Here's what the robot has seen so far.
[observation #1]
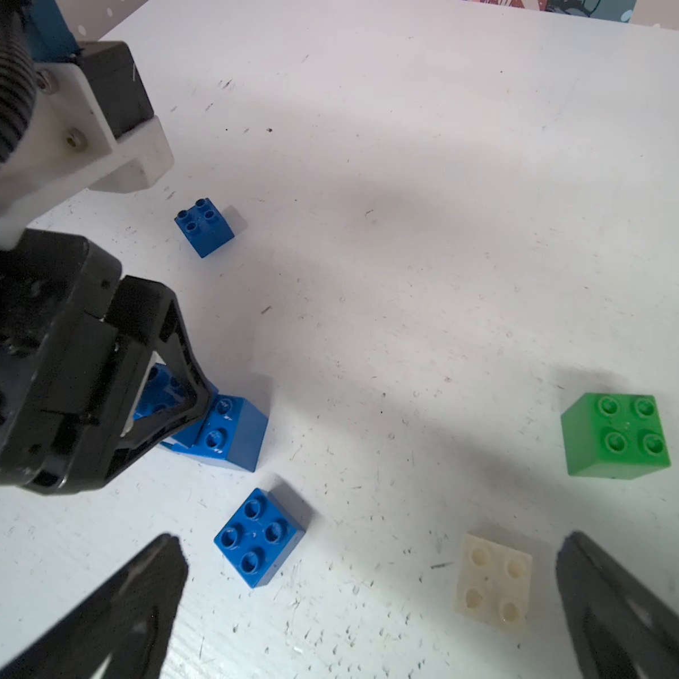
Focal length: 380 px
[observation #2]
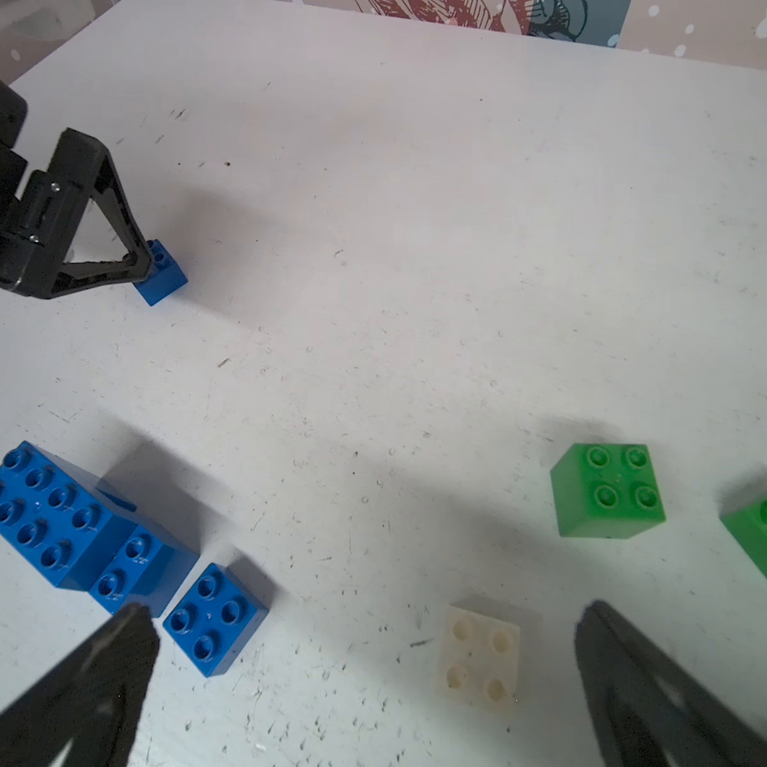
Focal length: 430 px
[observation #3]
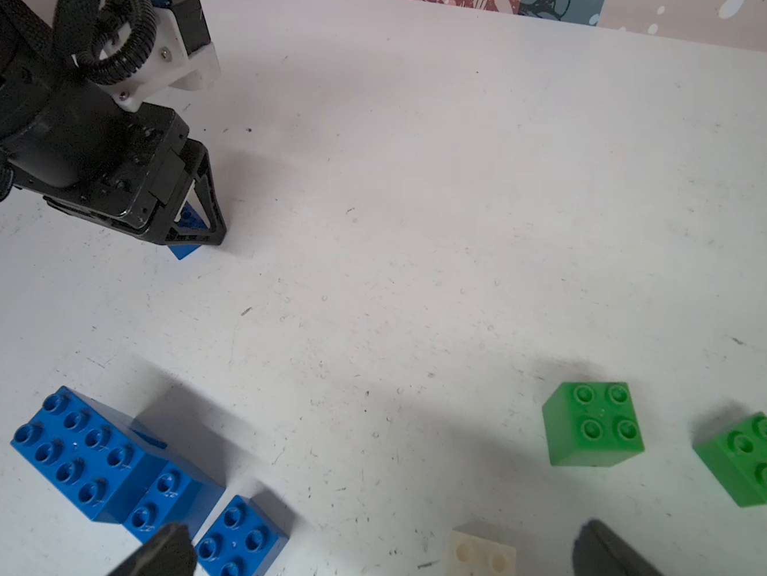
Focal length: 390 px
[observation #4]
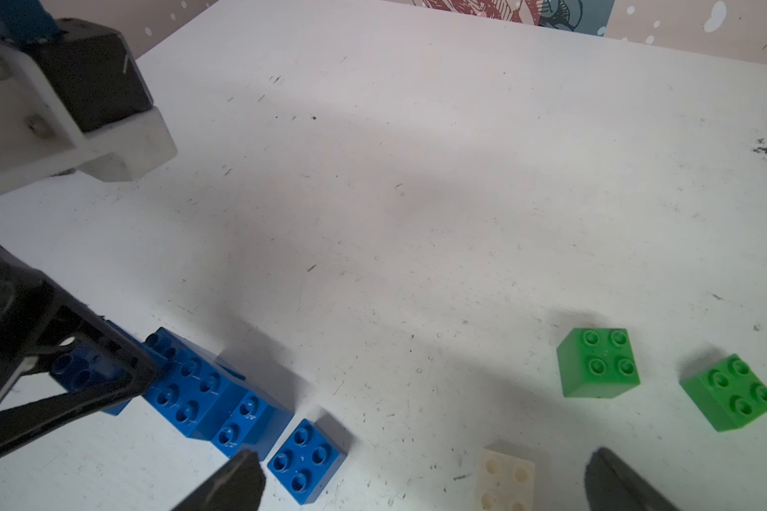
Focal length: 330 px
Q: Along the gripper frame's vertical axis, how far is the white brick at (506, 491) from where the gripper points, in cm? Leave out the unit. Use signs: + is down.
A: 9
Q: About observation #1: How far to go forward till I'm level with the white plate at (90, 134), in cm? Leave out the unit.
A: 9
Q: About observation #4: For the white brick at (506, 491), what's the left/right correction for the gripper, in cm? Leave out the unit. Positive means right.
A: 4
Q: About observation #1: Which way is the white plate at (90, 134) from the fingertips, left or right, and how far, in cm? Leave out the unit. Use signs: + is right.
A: -11
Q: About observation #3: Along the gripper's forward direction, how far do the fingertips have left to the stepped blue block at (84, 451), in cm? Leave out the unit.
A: 7
